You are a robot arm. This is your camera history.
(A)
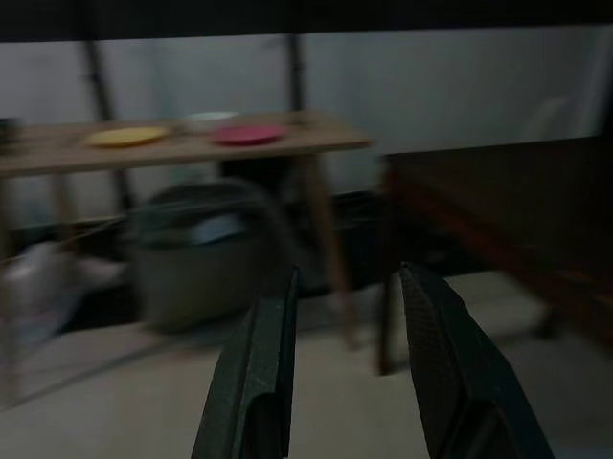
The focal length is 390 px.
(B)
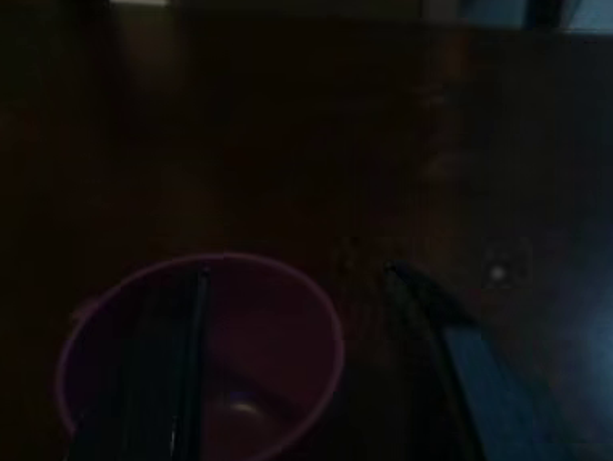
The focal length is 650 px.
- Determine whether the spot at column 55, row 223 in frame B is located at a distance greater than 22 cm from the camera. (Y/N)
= Y
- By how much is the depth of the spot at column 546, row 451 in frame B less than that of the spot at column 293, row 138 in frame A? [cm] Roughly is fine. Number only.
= 93
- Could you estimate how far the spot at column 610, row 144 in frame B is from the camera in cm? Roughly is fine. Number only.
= 37
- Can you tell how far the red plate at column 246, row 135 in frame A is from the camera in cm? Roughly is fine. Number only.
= 99
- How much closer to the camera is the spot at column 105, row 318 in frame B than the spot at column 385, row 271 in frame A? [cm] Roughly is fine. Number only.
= 75
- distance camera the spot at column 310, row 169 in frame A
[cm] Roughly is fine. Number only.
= 105
